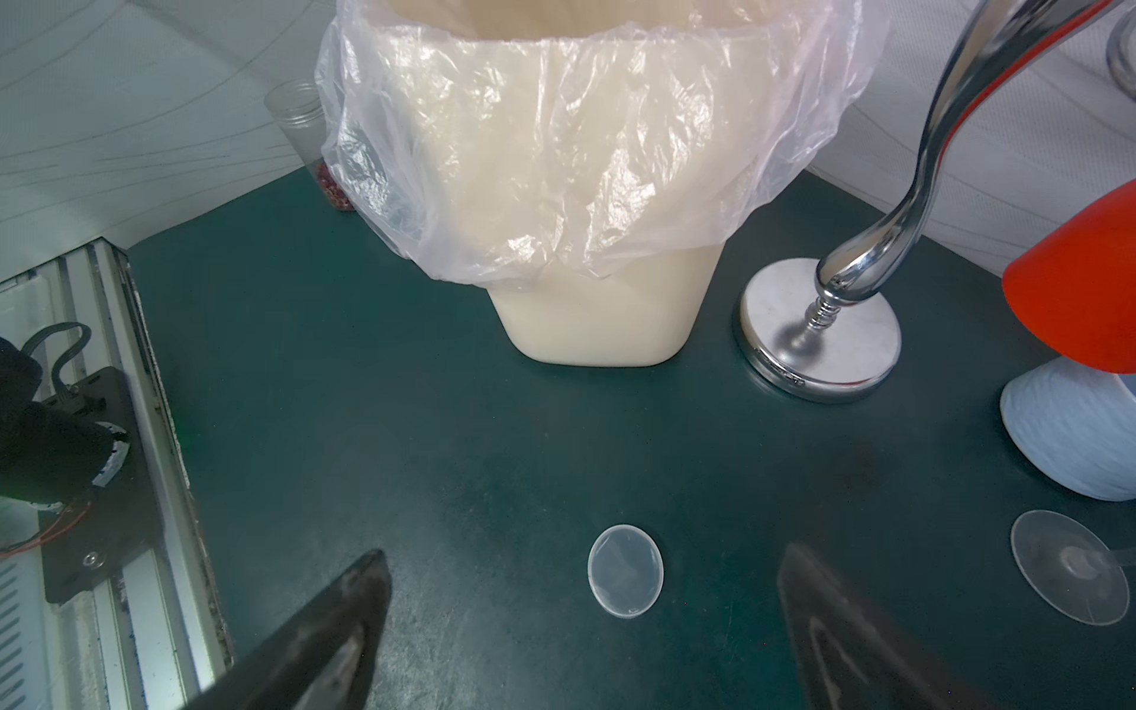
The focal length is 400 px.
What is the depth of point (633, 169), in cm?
17.2
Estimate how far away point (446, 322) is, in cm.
42.5
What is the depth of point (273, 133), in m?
0.550
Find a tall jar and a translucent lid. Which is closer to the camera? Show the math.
Tall jar: at (293, 107), depth ≈ 42.8 cm
Translucent lid: at (625, 560), depth ≈ 30.3 cm
Depths: 30.3 < 42.8
Closer: translucent lid
